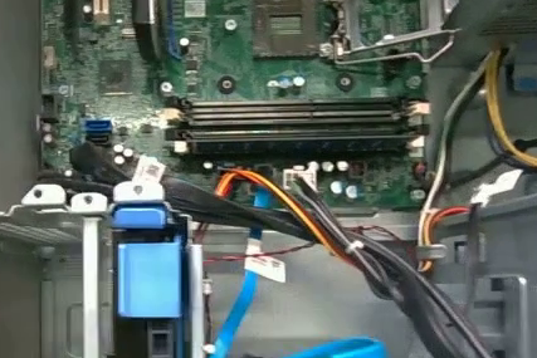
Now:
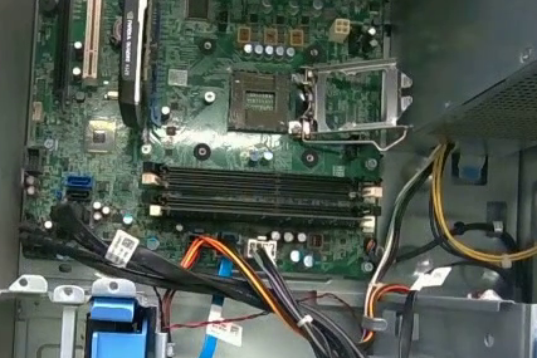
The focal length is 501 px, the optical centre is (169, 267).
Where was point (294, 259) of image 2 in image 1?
[336, 191]
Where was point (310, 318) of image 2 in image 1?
[360, 243]
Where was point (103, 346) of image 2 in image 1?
[132, 257]
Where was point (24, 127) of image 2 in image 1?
[37, 74]
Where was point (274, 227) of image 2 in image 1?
[311, 158]
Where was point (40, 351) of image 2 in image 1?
[69, 311]
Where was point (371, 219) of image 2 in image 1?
[419, 137]
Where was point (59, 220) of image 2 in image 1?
[78, 159]
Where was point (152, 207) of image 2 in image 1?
[177, 144]
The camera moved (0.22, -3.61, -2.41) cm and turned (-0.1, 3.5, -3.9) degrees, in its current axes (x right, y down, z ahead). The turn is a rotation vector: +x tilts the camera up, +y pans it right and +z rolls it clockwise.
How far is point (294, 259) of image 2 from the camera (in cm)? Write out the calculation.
In image 1: (336, 191)
Lens distortion: small
Corrected for the turn = (336, 191) rotated by (0.1, -3.5, 3.9) degrees = (307, 202)
Disparity in y = 202 - 259 = -57 px
Pixels from centre = 202 - 267 = -65 px
Depth = (focal length * move down - pixels from centre * move ahead) / disparity = (501 * (-3.61) - (-65) * (-2.41)) / (-57) = (-1808.61 - 156.65) / (-57) = -1965.26 / (-57) = 34.5 cm
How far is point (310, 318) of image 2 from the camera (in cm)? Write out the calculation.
In image 1: (360, 243)
Lens distortion: small
Corrected for the turn = (360, 243) rotated by (0.1, -3.5, 3.9) degrees = (327, 254)
Disparity in y = 254 - 318 = -64 px
Pixels from centre = 254 - 267 = -13 px
Depth = (focal length * move down - pixels from centre * move ahead) / disparity = (501 * (-3.61) - (-13) * (-2.41)) / (-64) = (-1808.61 - 31.33) / (-64) = -1839.94 / (-64) = 28.7 cm
